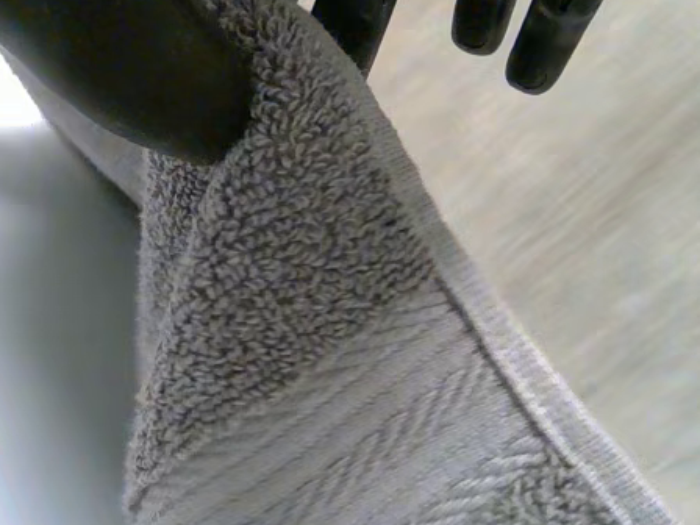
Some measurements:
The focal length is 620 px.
Q1. How far is the surface at 624,63 from where the picture was taken?
A) 63.6 centimeters B) 23.1 centimeters C) 38.3 centimeters D) 13.9 centimeters
A1. A) 63.6 centimeters

Q2. How far away does the surface at 689,144 sit from the point where this was shot?
A) 108.2 centimeters B) 17.6 centimeters C) 59.1 centimeters D) 32.3 centimeters
A2. C) 59.1 centimeters

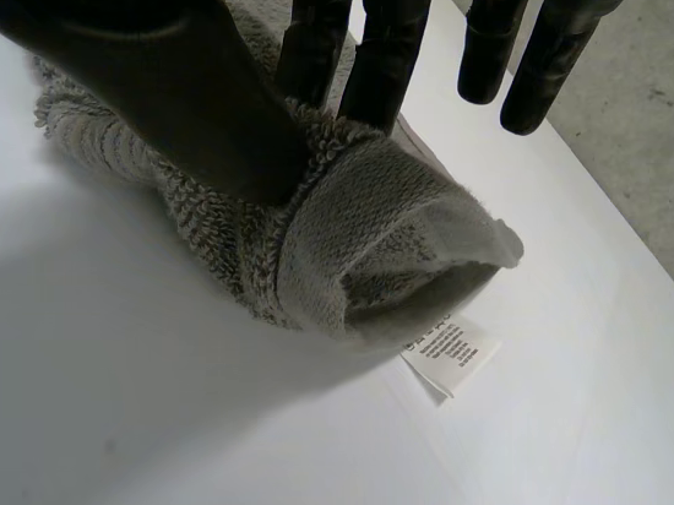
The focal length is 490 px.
Q3. How far is the surface at 532,286 from where the picture was taken?
A) 10.2 centimeters B) 5.8 centimeters C) 18.2 centimeters D) 32.3 centimeters
A3. D) 32.3 centimeters

Q4. How far away does the surface at 441,454 sit from the point where this was shot?
A) 34.6 centimeters B) 19.1 centimeters
A4. B) 19.1 centimeters

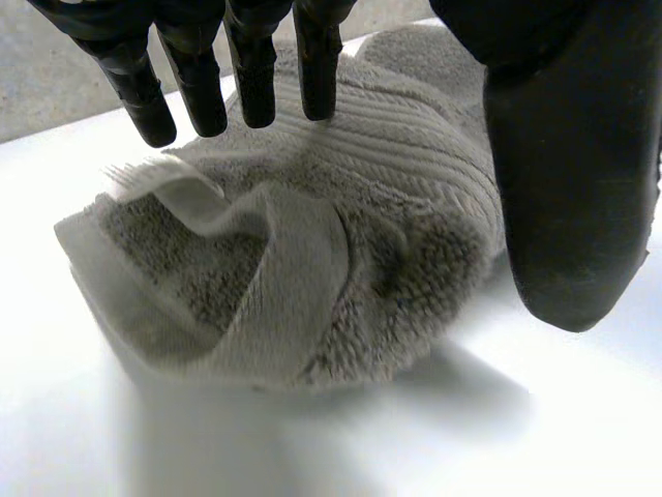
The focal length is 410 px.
Q5. How far is the surface at 7,117 from where the picture was taken?
A) 97.1 centimeters B) 53.0 centimeters
A5. B) 53.0 centimeters

Q6. How far away does the surface at 342,31 sit from the point where this was shot?
A) 40.6 centimeters B) 10.7 centimeters C) 20.9 centimeters D) 78.9 centimeters
A6. D) 78.9 centimeters

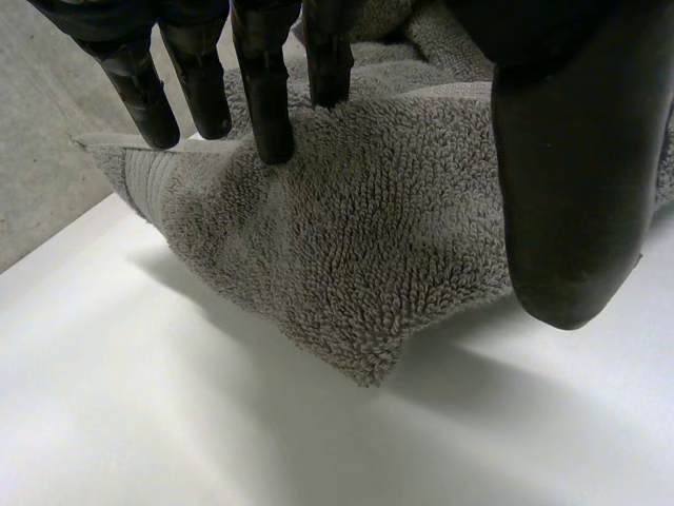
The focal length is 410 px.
Q7. How far is the towel at 369,233 from where the picture was taken?
A) 14.8 centimeters B) 6.8 centimeters C) 32.5 centimeters D) 3.1 centimeters
A7. A) 14.8 centimeters

Q8. How far away does the surface at 74,103 sit from the point where this was shot?
A) 224.2 centimeters B) 111.5 centimeters C) 450.7 centimeters D) 55.5 centimeters
A8. D) 55.5 centimeters

